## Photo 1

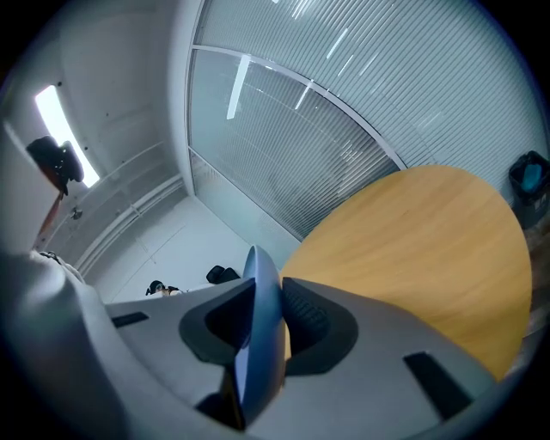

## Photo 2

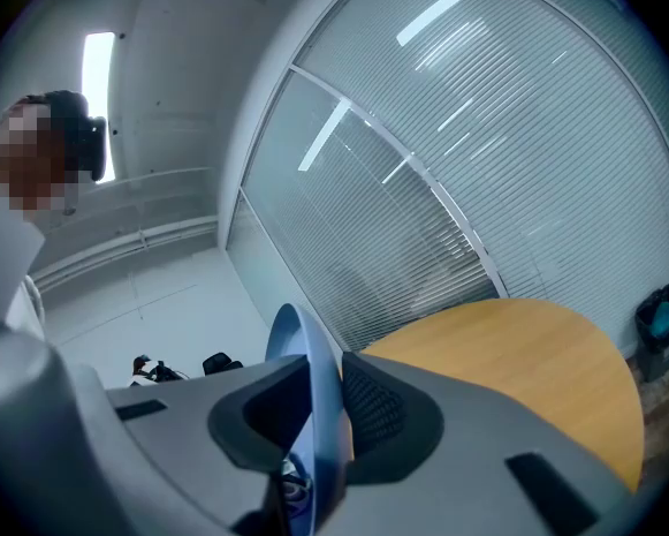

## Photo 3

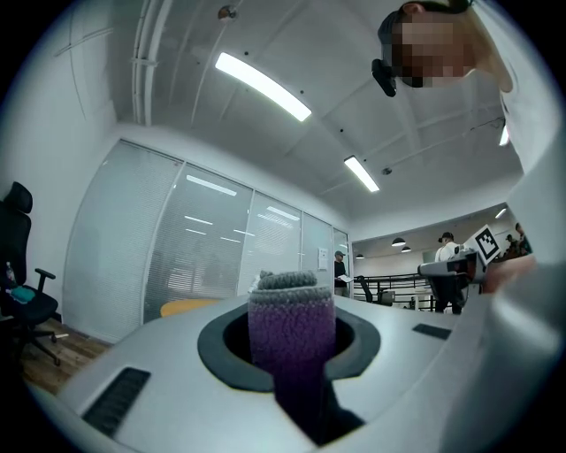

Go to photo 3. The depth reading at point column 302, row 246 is 2.46 metres.
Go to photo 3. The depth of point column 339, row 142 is 2.23 metres.
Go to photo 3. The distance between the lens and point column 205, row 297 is 1.31 metres.
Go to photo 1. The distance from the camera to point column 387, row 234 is 0.30 metres.
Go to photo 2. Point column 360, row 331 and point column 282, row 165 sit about 1.23 metres from each other.
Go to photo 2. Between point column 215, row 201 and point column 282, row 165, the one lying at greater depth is point column 215, row 201.
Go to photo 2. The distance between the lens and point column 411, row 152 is 0.60 metres.
